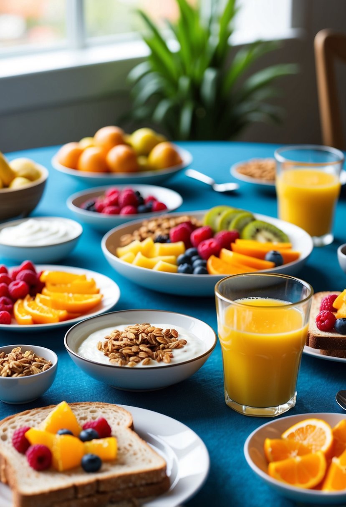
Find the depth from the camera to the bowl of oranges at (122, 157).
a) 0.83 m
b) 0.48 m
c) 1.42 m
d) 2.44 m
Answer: c
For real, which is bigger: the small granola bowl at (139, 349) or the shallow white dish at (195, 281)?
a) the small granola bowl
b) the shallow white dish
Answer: b
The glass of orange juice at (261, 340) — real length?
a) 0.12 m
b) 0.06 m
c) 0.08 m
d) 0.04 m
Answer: a
